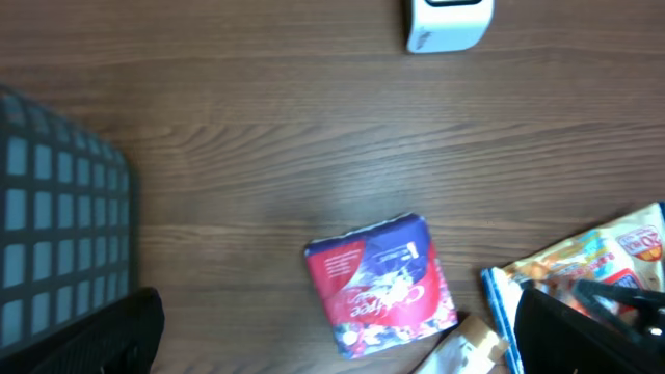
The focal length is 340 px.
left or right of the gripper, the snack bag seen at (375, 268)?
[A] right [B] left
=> [A]
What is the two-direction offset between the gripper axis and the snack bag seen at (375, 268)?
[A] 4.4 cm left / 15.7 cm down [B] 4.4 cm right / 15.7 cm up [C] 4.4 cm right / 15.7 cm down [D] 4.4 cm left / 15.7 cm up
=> [C]
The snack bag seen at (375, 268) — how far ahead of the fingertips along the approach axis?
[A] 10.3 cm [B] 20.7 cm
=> [B]
